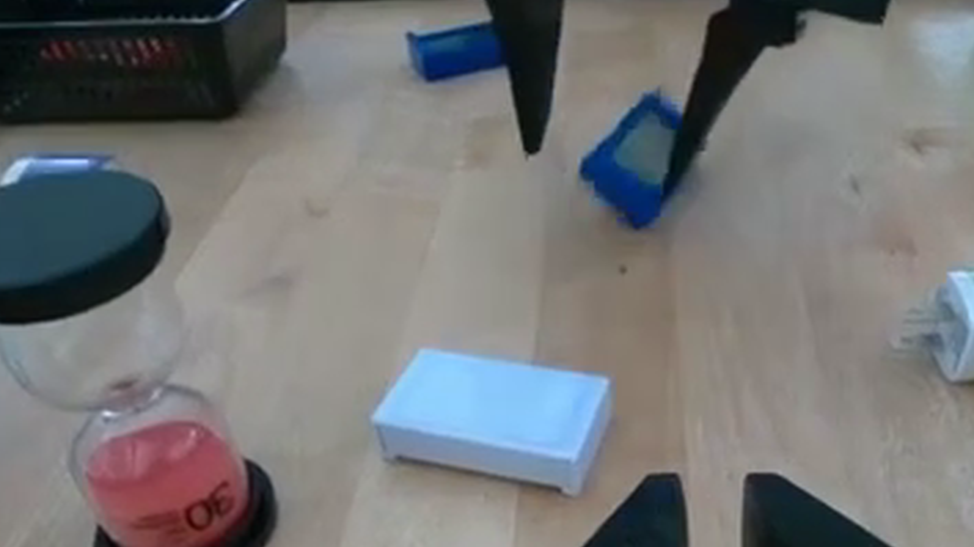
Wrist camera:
Operator: After a left-right flip of the picture, where would the red-sand hourglass sit relative to the white block at x=485, y=416: right or left?
Robot: right
Operator: From the camera's view, which side of the gripper is the red-sand hourglass on, left or right?
Robot: left
Operator: If a point cloud filter discards everything nearer than a cutoff distance, which of the white block at x=485, y=416 or the red-sand hourglass could survive while the other is cut?
Robot: the white block
